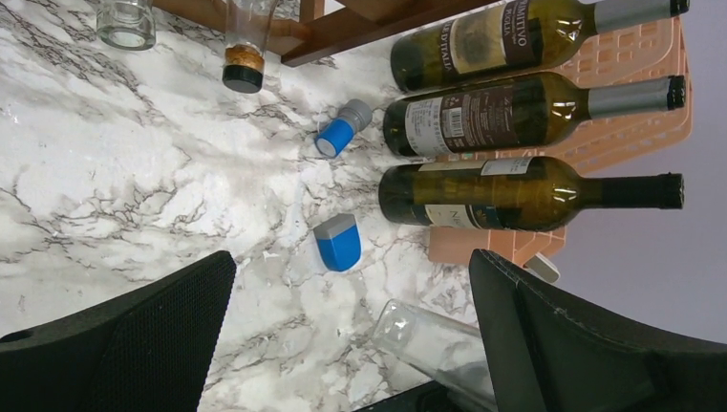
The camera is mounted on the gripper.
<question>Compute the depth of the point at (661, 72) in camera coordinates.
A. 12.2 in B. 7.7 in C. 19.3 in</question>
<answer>C.</answer>
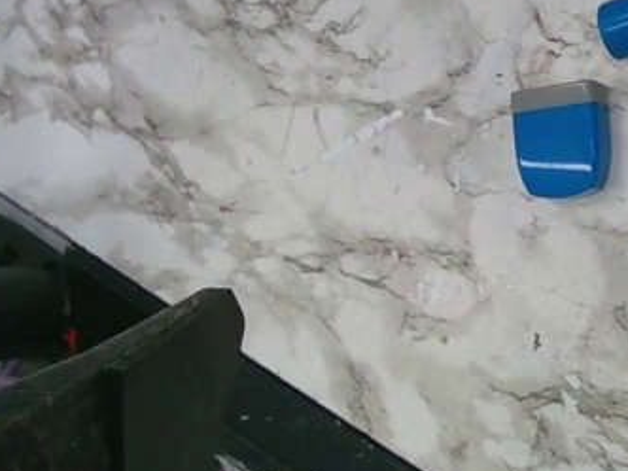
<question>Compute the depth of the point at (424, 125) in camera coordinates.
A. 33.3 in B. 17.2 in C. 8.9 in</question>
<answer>B.</answer>
